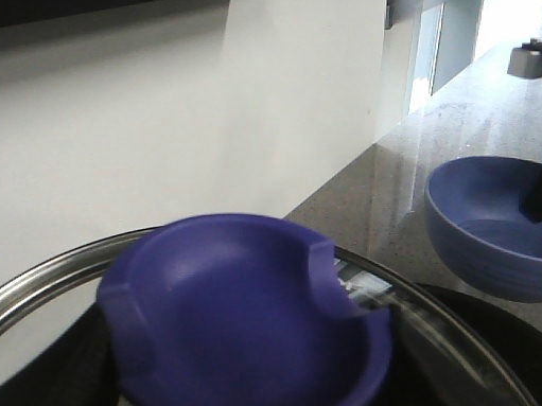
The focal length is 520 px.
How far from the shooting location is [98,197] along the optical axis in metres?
0.390

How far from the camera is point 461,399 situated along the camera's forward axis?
0.082 metres

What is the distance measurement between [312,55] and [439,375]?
565 millimetres

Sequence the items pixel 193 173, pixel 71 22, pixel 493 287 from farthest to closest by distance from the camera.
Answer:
1. pixel 193 173
2. pixel 493 287
3. pixel 71 22

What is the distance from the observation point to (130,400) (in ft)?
0.289

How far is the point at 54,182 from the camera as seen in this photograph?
0.353m

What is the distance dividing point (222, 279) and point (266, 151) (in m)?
0.476

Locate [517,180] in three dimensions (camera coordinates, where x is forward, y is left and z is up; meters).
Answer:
(0.467, -0.213, 0.020)

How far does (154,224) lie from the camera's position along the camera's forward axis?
454mm

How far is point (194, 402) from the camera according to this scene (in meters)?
0.091

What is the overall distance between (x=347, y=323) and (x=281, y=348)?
14 millimetres

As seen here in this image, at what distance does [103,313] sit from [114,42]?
0.308 m

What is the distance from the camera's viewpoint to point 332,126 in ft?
2.351

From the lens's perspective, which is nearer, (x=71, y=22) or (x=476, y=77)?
(x=71, y=22)

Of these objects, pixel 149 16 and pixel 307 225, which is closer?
pixel 149 16

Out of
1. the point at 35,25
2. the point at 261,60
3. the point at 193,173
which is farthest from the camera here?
the point at 261,60

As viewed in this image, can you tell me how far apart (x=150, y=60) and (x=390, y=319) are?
34.1cm

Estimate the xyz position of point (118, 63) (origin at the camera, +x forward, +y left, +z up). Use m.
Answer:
(0.374, 0.111, 0.102)

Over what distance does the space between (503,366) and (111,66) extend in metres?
0.312

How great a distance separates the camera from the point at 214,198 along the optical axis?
1.717ft

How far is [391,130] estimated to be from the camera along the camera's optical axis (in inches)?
35.93

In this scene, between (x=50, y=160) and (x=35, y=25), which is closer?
(x=35, y=25)

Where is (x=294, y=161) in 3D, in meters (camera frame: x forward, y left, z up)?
(0.649, -0.029, 0.051)
